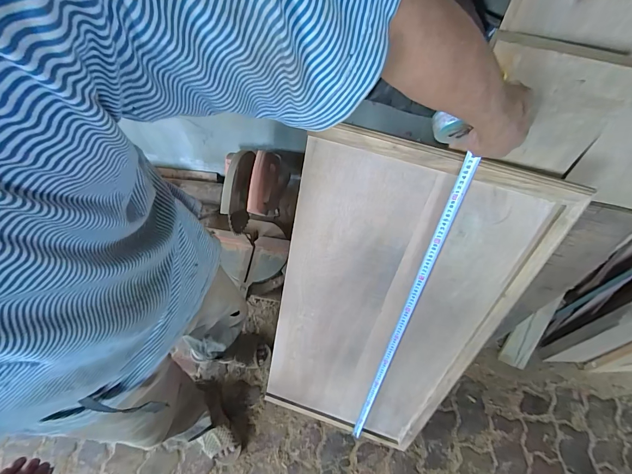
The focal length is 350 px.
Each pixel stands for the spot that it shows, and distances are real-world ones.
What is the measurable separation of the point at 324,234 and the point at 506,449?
99.8 centimetres

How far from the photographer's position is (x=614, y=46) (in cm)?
48.3

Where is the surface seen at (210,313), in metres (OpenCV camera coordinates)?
(-0.203, 0.147, 0.665)

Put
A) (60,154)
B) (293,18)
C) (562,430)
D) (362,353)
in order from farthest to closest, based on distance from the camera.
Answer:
(562,430) > (362,353) > (293,18) > (60,154)

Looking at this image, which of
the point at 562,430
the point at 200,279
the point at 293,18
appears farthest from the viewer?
the point at 562,430

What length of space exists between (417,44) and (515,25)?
338 millimetres

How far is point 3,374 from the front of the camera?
0.223 meters

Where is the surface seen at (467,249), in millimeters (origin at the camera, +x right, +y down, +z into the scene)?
(303, 25, 693)

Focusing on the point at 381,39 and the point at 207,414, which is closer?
the point at 381,39

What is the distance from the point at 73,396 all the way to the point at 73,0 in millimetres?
357

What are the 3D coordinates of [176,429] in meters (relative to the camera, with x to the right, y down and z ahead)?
(-0.339, 0.467, 0.838)

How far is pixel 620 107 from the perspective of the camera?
1.588ft

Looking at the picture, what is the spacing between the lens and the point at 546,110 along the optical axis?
0.510 m

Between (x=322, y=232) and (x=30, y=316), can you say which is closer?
(x=30, y=316)

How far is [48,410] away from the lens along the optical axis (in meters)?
0.331

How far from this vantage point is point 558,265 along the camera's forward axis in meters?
0.834

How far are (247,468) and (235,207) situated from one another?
0.830 metres

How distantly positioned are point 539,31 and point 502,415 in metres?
1.176

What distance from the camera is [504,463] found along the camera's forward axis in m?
1.110

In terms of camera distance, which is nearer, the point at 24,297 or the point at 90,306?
the point at 24,297

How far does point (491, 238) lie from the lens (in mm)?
665

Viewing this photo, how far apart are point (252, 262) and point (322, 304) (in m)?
0.438

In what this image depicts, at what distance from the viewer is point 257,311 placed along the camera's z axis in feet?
4.210
